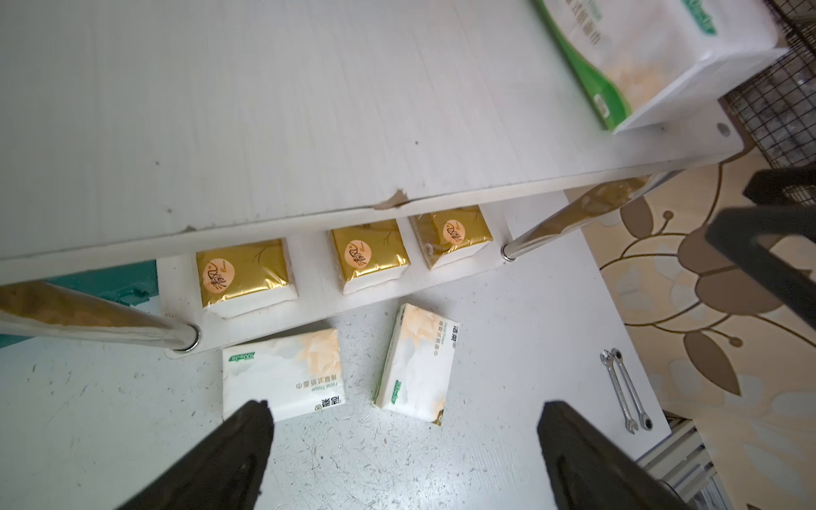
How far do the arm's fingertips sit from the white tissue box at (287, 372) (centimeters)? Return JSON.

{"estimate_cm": 29.3}

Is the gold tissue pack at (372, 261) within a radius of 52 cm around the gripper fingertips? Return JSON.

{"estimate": true}

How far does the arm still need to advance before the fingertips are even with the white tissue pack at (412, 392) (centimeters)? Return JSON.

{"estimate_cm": 19.5}

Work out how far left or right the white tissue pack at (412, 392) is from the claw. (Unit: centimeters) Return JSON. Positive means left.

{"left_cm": -0.8}

